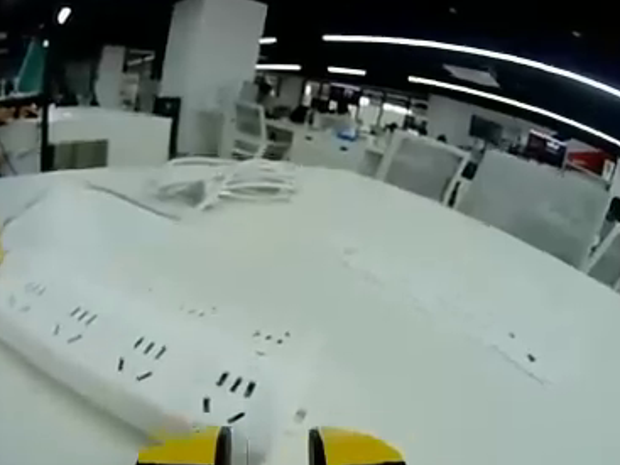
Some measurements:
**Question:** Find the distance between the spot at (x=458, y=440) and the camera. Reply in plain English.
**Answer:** Maybe 16.8 cm.

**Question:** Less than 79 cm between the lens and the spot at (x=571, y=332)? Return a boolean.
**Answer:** True

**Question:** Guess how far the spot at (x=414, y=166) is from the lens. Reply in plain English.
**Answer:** Approximately 175.5 cm.

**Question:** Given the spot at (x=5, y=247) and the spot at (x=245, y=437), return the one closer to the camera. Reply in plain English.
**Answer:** It's the spot at (x=245, y=437).

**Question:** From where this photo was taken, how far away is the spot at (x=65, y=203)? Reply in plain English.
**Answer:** That's 39.0 cm.

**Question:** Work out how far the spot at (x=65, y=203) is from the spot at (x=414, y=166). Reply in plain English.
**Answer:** Approximately 163.5 cm.

